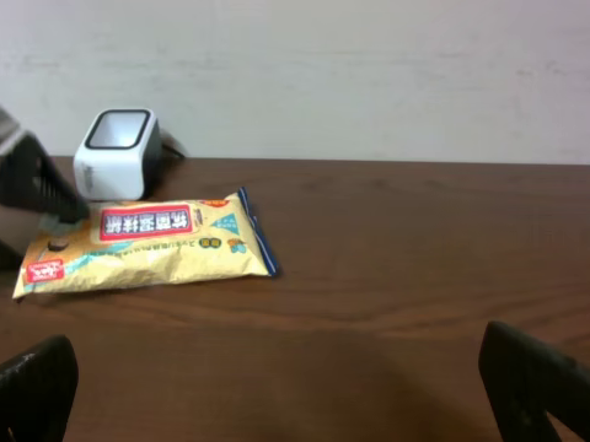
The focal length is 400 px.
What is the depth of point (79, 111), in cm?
59.1
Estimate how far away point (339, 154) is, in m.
0.589
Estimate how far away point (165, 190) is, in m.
0.521
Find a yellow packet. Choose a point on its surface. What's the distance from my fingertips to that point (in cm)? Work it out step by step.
Where the fingertips would meet: pixel (267, 365), depth ~ 9.5 cm
Yellow packet: pixel (177, 241), depth ~ 36.7 cm
Ahead = object depth - fingertip depth = 36.7 - 9.5 = 27.2 cm
Right of the fingertips ~ -8.3 cm
Down from the fingertips ~ -1.5 cm
Total distance = sqrt(ahead**2 + right**2 + down**2) = sqrt(27.2**2 + (-8.3)**2 + (-1.5)**2) = 28.5 cm
